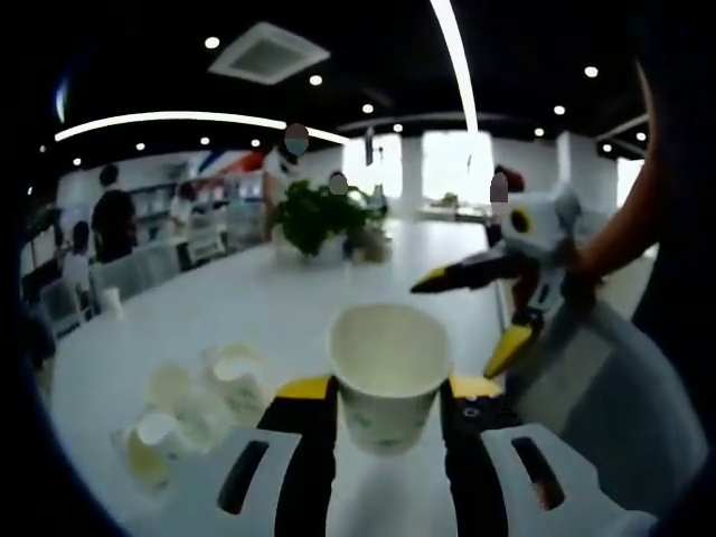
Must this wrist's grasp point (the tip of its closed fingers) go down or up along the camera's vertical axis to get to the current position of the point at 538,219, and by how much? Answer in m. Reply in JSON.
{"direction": "up", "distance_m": 0.103}

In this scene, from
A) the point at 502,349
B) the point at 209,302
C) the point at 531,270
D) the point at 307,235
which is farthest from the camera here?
the point at 307,235

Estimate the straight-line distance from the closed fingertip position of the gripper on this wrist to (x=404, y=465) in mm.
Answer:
189

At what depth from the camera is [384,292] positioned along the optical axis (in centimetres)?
67.8

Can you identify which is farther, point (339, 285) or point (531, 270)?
point (339, 285)

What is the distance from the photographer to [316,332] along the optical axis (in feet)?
1.591

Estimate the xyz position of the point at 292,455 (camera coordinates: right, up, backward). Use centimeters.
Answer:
(-2.8, -5.8, -5.7)

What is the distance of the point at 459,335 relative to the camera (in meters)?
0.464

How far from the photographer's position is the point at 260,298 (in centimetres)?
65.0

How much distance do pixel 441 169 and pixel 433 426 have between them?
5477mm

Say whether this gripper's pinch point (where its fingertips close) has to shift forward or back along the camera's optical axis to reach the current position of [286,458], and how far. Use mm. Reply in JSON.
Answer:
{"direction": "back", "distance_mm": 69}

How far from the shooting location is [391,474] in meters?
0.198

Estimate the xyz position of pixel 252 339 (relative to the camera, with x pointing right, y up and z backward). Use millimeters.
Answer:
(-271, -137, -450)

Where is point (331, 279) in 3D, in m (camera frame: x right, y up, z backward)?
(-0.157, -0.012, -0.792)

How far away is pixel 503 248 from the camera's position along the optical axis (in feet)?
0.859

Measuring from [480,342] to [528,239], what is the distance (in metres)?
0.291

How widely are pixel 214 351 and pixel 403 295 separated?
49.3 centimetres

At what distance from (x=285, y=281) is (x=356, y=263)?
0.293 m

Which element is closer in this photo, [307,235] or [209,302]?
[209,302]

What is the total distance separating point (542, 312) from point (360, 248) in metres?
0.832

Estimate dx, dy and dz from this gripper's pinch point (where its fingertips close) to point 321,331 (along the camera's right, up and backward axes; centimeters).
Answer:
(-11.8, -6.8, -36.4)

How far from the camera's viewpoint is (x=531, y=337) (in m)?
0.161

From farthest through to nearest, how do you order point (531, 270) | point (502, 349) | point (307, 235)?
point (307, 235)
point (531, 270)
point (502, 349)

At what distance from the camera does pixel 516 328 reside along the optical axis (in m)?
0.168

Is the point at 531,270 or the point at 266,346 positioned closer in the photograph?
the point at 531,270

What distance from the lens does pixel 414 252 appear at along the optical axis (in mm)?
1088

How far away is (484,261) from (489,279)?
0.023 metres
